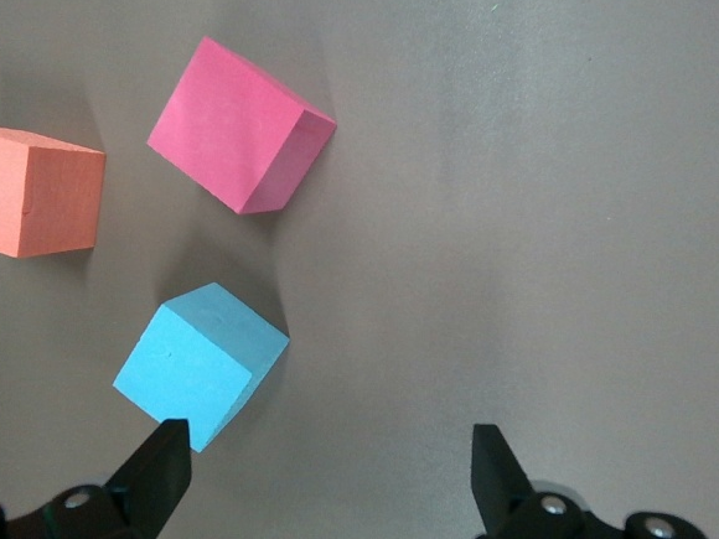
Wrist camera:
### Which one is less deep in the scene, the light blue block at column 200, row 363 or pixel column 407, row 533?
It's the light blue block at column 200, row 363.

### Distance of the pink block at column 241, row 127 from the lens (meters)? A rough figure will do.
The camera is 0.22 meters from the pink block at column 241, row 127.

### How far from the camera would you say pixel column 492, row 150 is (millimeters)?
The depth is 262 millimeters.

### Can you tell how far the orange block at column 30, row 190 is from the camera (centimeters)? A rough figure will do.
That's 26 centimeters.

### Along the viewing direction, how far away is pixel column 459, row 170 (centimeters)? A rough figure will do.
It's roughly 27 centimeters from the lens.

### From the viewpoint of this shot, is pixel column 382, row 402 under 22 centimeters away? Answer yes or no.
No

